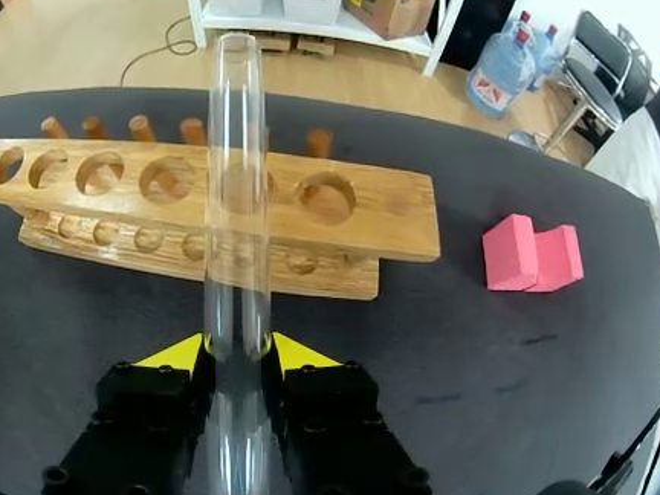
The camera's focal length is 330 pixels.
The photo places the spot at [38, 339] at a depth of 13.8 cm.
Of the rack near [376, 223] and the spot at [176, 46], nearest the camera position is the rack near [376, 223].
distance from the spot at [482, 263] to the rack near [376, 223] is roughly 14.7 cm
The spot at [193, 347] is at a depth of 9.1 cm.
